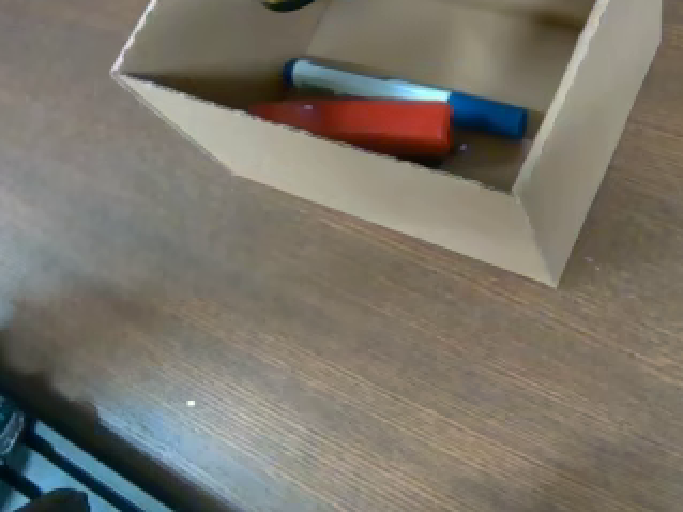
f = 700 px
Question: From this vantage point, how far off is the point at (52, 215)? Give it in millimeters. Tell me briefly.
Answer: In camera coordinates, the point at (52, 215) has a depth of 443 mm.

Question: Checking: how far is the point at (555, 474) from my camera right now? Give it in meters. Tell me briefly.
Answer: The camera is separated from the point at (555, 474) by 0.277 m.

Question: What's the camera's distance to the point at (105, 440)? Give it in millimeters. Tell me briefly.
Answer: Measured from the camera, the point at (105, 440) is 375 mm away.

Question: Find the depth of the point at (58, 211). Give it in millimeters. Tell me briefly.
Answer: The depth of the point at (58, 211) is 443 mm.

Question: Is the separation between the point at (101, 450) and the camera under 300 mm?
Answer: no

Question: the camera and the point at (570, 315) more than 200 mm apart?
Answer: yes

